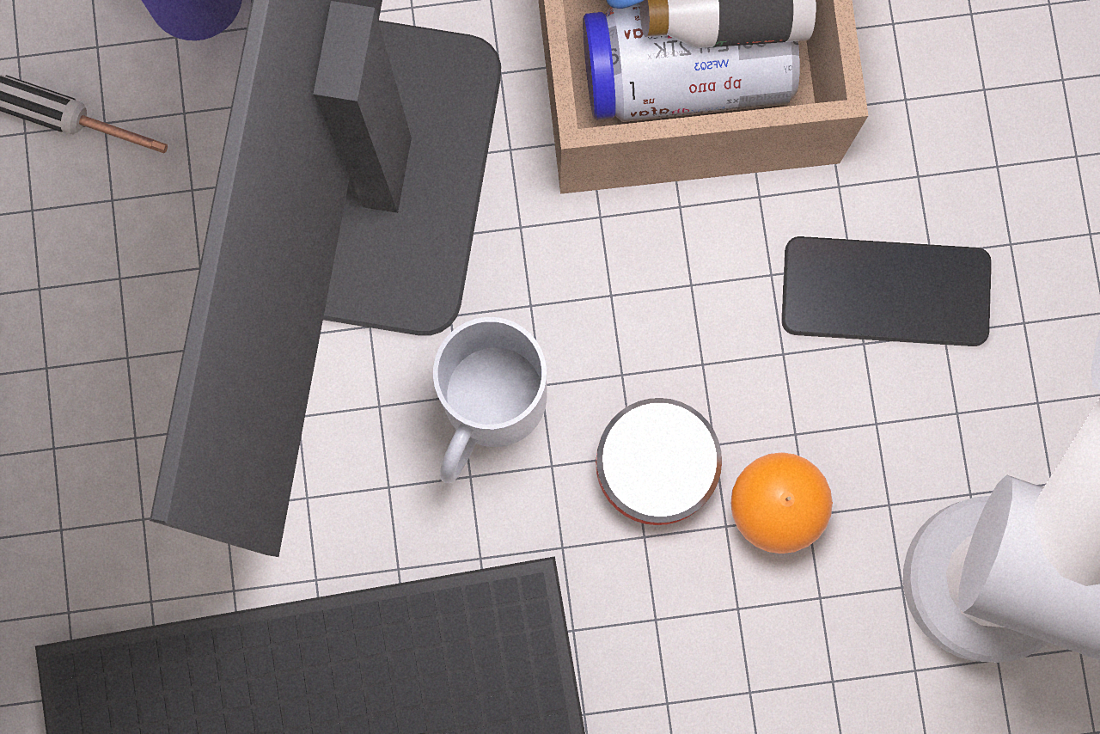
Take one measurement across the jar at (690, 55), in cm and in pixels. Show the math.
Actual size ≈ 14.3 cm
Edges: (586, 67), (797, 44)
Size in pixels = √((797 - 586)² + (67 - 44)²) = 212 px
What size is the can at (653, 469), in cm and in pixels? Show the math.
Actual size ≈ 8.5 cm
Edges: (630, 517), (686, 405)
Size in pixels = √((686 - 630)² + (517 - 405)²) = 125 px
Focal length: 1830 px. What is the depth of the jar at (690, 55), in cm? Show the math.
Depth = focal length · actual size / size in pixels = 1830 · 14.3 / 212 = 123.4 cm
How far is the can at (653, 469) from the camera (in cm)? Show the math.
Depth = focal length · actual size / size in pixels = 1830 · 8.5 / 125 = 124.4 cm
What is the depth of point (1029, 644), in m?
1.215
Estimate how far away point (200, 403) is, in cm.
86.3
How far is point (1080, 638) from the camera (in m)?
1.037
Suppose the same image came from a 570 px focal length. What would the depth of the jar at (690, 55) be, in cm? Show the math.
Depth = focal length · actual size / size in pixels = 570 · 14.3 / 212 = 38.4 cm
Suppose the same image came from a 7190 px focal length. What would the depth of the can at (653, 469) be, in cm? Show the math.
Depth = focal length · actual size / size in pixels = 7190 · 8.5 / 125 = 488.9 cm
